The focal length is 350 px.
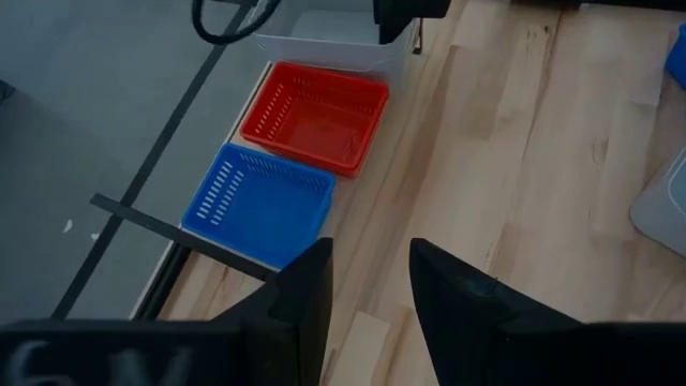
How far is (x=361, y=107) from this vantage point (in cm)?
44.7

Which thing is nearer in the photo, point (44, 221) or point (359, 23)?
point (359, 23)

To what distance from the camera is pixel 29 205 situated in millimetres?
1632

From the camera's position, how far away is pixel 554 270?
395 mm

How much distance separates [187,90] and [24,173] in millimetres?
909

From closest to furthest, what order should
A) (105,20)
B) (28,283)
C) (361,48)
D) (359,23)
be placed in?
(361,48) → (359,23) → (28,283) → (105,20)

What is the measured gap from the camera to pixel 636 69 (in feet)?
1.53

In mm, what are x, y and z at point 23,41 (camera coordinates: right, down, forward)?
(-1926, -928, 2058)

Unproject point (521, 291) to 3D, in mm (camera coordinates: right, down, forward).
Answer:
(201, 108, 393)

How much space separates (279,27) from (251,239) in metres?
0.32

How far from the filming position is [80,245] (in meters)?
1.50

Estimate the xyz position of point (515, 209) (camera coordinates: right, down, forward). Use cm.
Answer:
(21.0, 1.6, 42.8)

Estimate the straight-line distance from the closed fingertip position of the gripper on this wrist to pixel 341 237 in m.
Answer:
0.34

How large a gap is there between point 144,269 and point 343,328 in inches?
50.55

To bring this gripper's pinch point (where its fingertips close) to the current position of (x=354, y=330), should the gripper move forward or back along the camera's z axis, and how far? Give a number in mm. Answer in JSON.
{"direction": "forward", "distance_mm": 298}

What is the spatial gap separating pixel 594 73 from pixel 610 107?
5.8 cm

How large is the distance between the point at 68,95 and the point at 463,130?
2.19 meters

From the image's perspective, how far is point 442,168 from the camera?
1.523 feet

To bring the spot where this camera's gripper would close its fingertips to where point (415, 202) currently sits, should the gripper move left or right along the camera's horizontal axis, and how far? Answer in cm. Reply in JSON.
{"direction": "right", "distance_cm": 8.1}

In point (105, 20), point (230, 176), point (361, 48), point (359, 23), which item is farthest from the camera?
point (105, 20)

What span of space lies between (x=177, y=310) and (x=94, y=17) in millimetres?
2373

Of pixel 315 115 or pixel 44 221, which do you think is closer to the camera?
pixel 315 115

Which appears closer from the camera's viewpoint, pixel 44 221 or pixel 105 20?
pixel 44 221

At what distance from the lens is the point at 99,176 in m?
1.62

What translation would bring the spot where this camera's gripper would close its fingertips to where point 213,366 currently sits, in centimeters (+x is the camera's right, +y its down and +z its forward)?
(-2.3, -0.2, -7.5)

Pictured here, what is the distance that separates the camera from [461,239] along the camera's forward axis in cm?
42.6

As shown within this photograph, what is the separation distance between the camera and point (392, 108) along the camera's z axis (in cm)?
51.1
